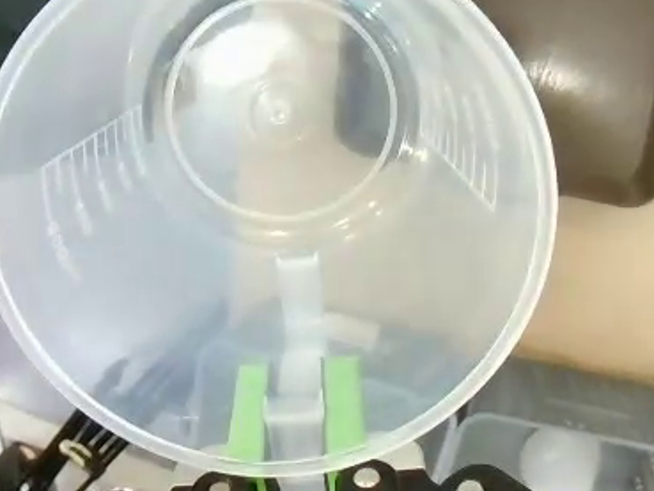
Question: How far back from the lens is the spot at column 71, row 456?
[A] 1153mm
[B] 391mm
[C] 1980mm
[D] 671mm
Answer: A

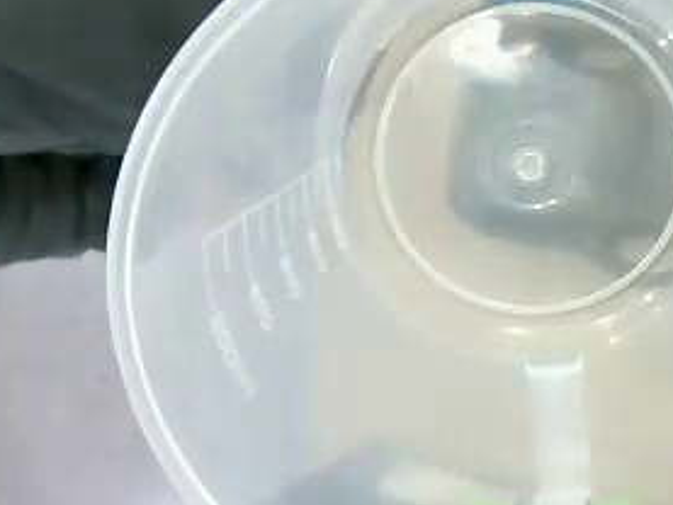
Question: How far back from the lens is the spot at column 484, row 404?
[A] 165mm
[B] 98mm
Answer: A

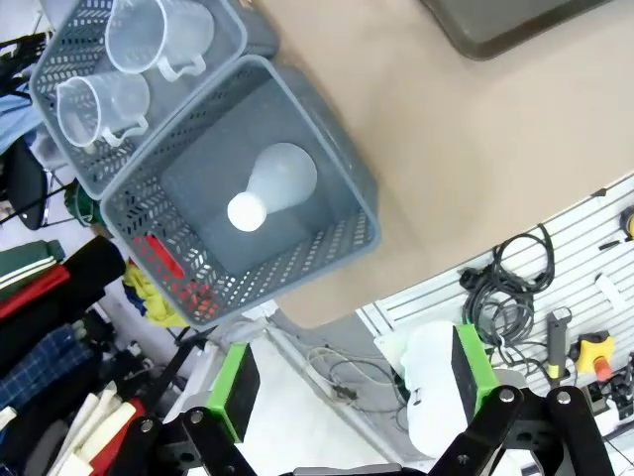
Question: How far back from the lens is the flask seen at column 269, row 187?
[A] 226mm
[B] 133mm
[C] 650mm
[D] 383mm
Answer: D

